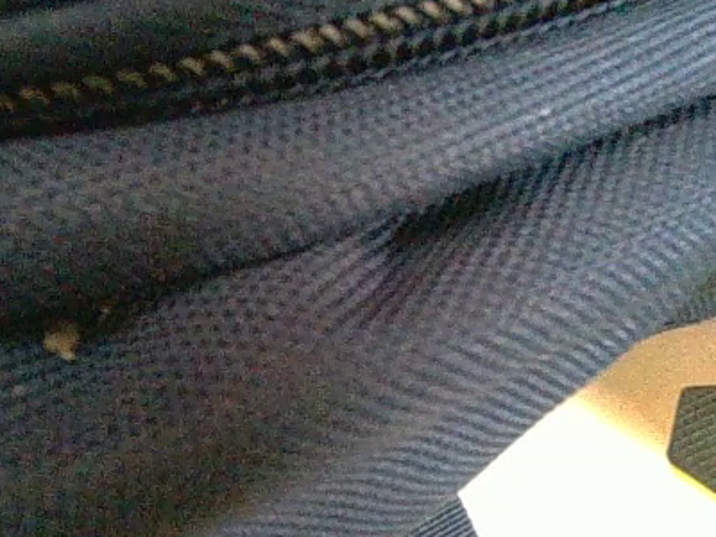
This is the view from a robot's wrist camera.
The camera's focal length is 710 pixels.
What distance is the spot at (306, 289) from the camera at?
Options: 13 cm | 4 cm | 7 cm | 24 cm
7 cm

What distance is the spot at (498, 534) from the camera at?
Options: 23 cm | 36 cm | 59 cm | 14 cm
14 cm

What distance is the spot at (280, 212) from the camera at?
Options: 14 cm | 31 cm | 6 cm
6 cm

